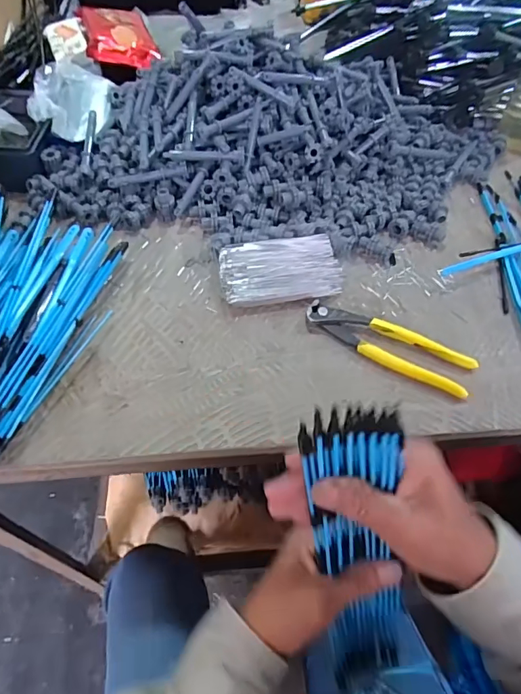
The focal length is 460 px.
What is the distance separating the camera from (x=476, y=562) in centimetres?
25.7

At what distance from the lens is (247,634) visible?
301mm

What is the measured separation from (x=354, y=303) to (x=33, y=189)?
0.41 m

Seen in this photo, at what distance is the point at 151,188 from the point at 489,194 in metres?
0.43

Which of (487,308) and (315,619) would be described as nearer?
(315,619)

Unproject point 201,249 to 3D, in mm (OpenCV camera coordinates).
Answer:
(-68, -114, 535)

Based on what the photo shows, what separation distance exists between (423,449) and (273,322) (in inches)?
9.45

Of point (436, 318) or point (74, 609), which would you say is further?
point (74, 609)

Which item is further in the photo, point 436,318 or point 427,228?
point 427,228

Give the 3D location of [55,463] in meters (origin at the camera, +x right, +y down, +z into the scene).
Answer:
(-0.171, 0.097, 0.383)

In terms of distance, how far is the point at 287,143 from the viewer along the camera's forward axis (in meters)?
0.57

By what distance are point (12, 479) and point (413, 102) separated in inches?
25.86

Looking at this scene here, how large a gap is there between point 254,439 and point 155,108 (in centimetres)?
44.5

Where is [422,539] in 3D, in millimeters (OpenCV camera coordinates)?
(89, 106, 252)

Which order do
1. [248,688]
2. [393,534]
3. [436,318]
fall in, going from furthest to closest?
[436,318] > [248,688] > [393,534]

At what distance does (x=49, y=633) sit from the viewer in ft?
3.09

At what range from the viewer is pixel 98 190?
1.868ft

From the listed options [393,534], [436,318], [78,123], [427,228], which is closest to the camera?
[393,534]

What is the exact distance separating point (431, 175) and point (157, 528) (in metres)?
0.79

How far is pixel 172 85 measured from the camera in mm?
583

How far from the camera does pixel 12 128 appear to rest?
0.55 meters

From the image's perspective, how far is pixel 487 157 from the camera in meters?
0.61

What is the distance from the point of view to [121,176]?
55.7 centimetres
